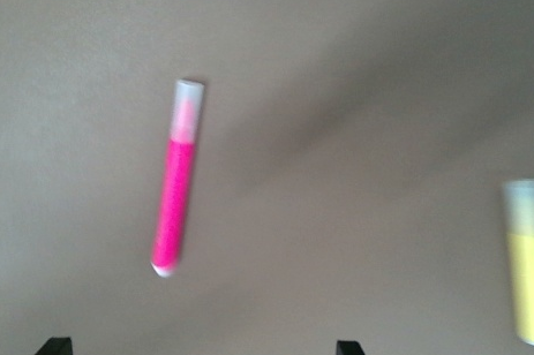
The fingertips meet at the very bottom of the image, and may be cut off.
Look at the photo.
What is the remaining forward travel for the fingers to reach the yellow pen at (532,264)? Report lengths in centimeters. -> 13.8 cm more.
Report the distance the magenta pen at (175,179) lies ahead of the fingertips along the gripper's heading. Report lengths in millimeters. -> 140 mm.
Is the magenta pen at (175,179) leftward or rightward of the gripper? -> The magenta pen at (175,179)? left.
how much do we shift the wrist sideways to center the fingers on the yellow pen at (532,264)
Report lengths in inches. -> Approximately 8.4 in to the right.
